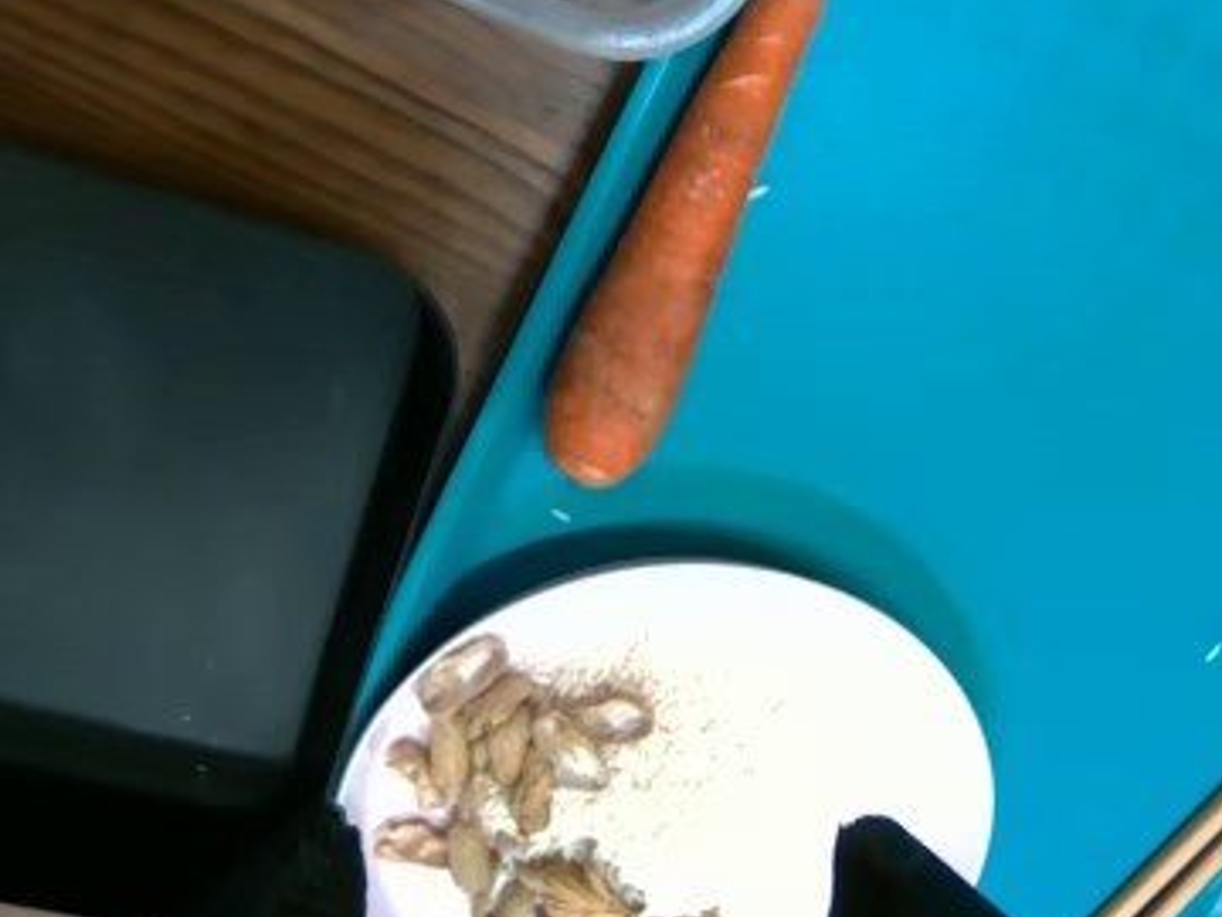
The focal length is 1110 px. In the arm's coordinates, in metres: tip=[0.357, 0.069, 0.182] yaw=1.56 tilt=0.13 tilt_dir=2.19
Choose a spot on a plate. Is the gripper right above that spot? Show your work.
Plate: at (819, 731)
Where the gripper would land: (521, 333)
Error right in the picture ≈ 0.081 m
Error up in the picture ≈ -0.118 m
Picture right, in the arm's axes = (cos(yaw), sin(yaw)) = (cos(1.56), sin(1.56)) = (0.011, 1.000)
Picture up, in the arm's axes = (-sin(yaw), cos(yaw)) = (-1.000, 0.011)
Move = error right × picture right + error up × picture up = 0.081 × (0.011, 1.000) + (-0.118) × (-1.000, 0.011) = (0.119, 0.080) m
New position = tip + move = (0.357, 0.069) + (0.119, 0.080) = (0.476, 0.149) m
Distance to move = √(0.119² + 0.080²) = 0.143 m
Lined up (within 0.02 m)? 0.143 ≥ 0.02, so no
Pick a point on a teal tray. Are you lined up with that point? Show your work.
Teal tray: at (1196, 327)
Where the gripper would land: (521, 333)
Error right in the picture ≈ 0.172 m
Error up in the picture ≈ -0.003 m
Picture right, in the arm's axes = (cos(yaw), sin(yaw)) = (cos(1.56), sin(1.56)) = (0.011, 1.000)
Picture up, in the arm's axes = (-sin(yaw), cos(yaw)) = (-1.000, 0.011)
Move = error right × picture right + error up × picture up = 0.172 × (0.011, 1.000) + (-0.003) × (-1.000, 0.011) = (0.005, 0.172) m
New position = tip + move = (0.357, 0.069) + (0.005, 0.172) = (0.362, 0.241) m
Distance to move = √(0.005² + 0.172²) = 0.172 m
Lined up (within 0.02 m)? 0.172 ≥ 0.02, so no
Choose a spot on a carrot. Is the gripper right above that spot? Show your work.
Carrot: at (639, 331)
Where the gripper would land: (521, 333)
Error right in the picture ≈ 0.025 m
Error up in the picture ≈ 0.004 m
Picture right, in the arm's axes = (cos(yaw), sin(yaw)) = (cos(1.56), sin(1.56)) = (0.011, 1.000)
Picture up, in the arm's axes = (-sin(yaw), cos(yaw)) = (-1.000, 0.011)
Move = error right × picture right + error up × picture up = 0.025 × (0.011, 1.000) + 0.004 × (-1.000, 0.011) = (-0.004, 0.025) m
New position = tip + move = (0.357, 0.069) + (-0.004, 0.025) = (0.353, 0.094) m
Distance to move = √((-0.004)² + 0.025²) = 0.025 m
Lined up (within 0.02 m)? 0.025 ≥ 0.02, so no
